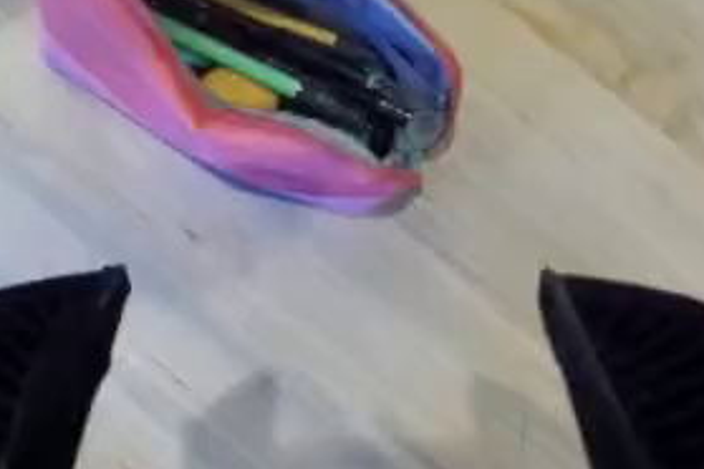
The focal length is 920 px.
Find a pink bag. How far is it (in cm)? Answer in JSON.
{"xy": [293, 160], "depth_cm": 42.3}
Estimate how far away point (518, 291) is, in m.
0.50
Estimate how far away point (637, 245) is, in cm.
50.5
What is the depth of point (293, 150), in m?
0.42
